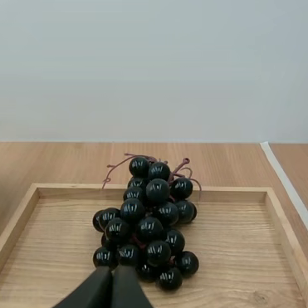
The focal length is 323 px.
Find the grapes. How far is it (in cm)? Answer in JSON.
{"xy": [148, 224], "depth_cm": 25.0}
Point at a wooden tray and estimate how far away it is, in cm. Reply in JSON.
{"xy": [248, 266], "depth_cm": 27.3}
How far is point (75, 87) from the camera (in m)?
0.434
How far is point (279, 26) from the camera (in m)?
0.381
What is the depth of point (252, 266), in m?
0.273
